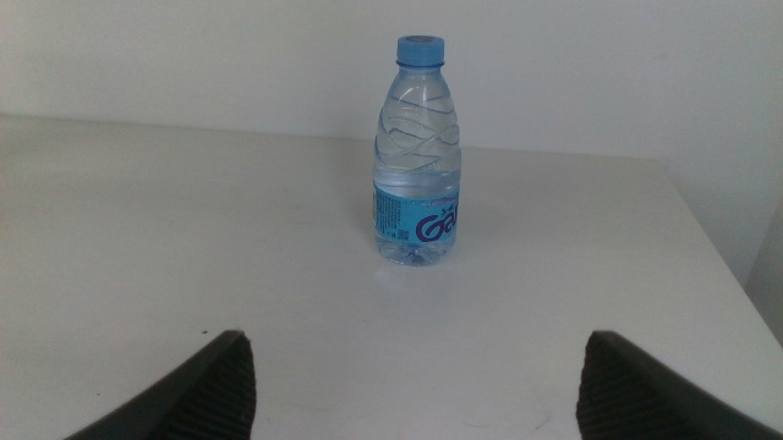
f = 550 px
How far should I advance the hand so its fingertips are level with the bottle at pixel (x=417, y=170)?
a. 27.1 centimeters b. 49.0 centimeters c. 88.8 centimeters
a
